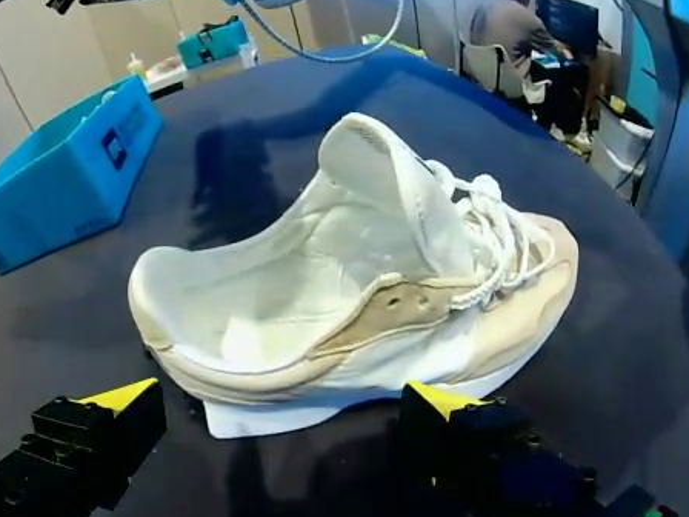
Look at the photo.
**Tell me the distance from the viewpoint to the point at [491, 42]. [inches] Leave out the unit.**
57.2

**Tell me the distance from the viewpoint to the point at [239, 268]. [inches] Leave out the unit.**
6.7

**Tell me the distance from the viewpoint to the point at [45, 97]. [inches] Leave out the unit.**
54.0

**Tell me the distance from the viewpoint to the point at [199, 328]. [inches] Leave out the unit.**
5.7

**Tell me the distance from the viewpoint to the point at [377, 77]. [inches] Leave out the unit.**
23.5

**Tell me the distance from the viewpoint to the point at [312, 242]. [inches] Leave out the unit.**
7.1

